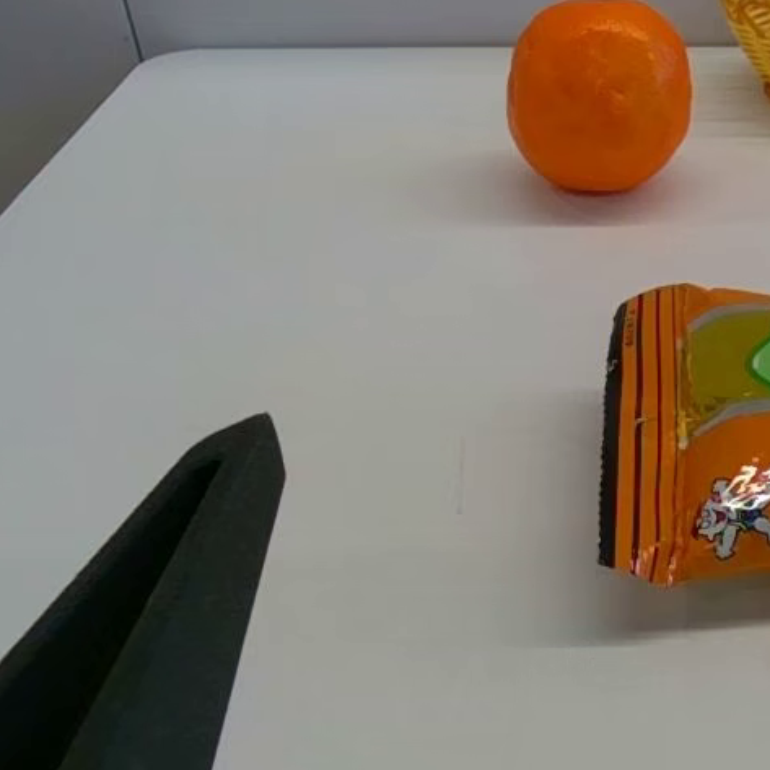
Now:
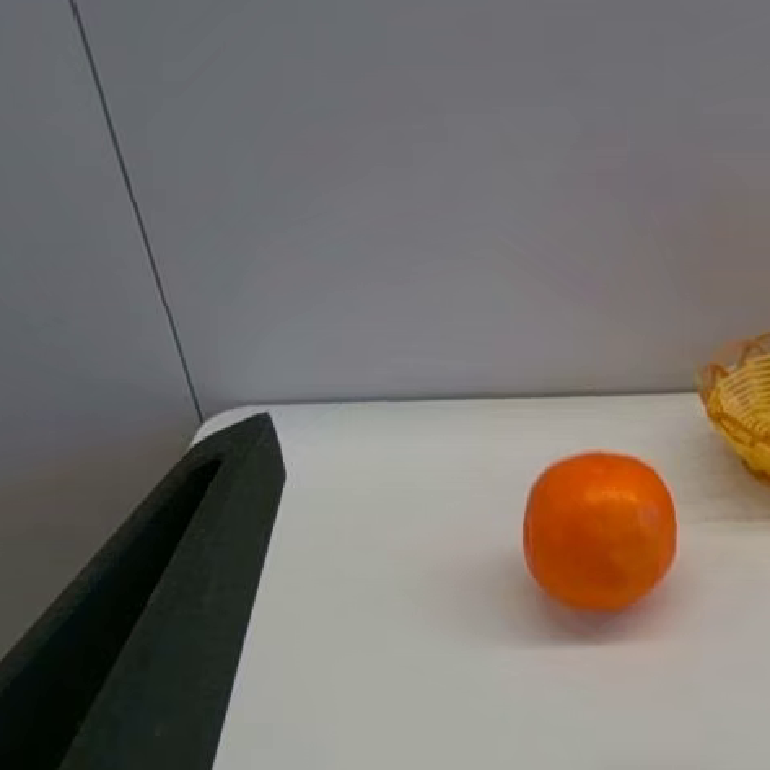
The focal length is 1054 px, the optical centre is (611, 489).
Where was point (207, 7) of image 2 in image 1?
out of view
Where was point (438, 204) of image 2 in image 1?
out of view
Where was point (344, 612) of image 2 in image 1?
[296, 201]
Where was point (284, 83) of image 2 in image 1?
out of view
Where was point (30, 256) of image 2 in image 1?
out of view
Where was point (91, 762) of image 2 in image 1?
on the gripper
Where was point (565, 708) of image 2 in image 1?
[555, 276]
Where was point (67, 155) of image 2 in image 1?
out of view
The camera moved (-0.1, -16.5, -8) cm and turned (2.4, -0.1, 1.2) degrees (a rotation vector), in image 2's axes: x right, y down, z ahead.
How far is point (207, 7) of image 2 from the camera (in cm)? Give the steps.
In image 1: out of view, so can't triangulate
Depth by eye ≈ 52.9 cm
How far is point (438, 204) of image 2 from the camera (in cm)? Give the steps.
In image 1: out of view, so can't triangulate
Depth by eye ≈ 60.2 cm
